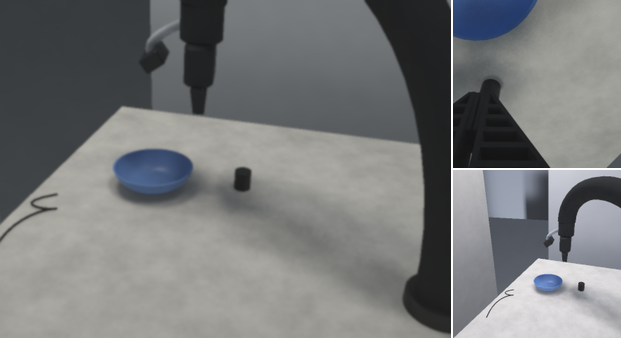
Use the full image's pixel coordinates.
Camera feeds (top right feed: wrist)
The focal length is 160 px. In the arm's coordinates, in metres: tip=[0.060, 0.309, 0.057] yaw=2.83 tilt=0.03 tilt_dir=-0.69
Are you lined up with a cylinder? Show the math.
Cylinder: pixel (491, 87)
Spot straight below the gripper: (501, 35)
Offset right in the image ≈ -0.013 m
Offset up in the image ≈ -0.061 m
Image right, in the arm's axes = (cos(yaw), sin(yaw)) = (cos(2.83), sin(2.83)) = (-0.952, 0.307)
Image up, in the arm's axes = (-sin(yaw), cos(yaw)) = (-0.307, -0.952)
Move = offset right * image right + offset up * image up = -0.013 * (-0.952, 0.307) + (-0.061) * (-0.307, -0.952) = (0.031, 0.054) m
Goal = tip + move = (0.060, 0.309) + (0.031, 0.054) = (0.091, 0.363) m
Distance to move = sqrt(0.031^2 + 0.054^2) = 0.062 m
Lined up (within 0.02 m)? 0.062 >= 0.02, so no
